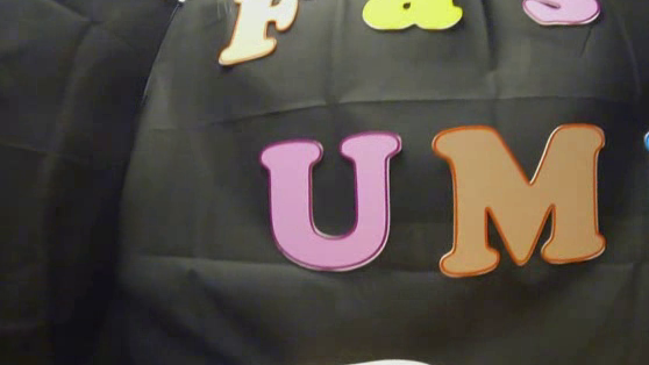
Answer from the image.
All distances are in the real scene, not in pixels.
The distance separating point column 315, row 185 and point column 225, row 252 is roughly 27.8 cm.
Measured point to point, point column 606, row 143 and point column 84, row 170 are 110.2 cm apart.
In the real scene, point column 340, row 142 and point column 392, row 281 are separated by 32.8 cm, point to point.
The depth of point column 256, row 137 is 81.2 cm.
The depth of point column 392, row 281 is 66.0 cm.
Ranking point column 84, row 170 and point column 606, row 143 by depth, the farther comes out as point column 84, row 170.
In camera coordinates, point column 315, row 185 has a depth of 74.3 cm.
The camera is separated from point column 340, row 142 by 73.7 cm.
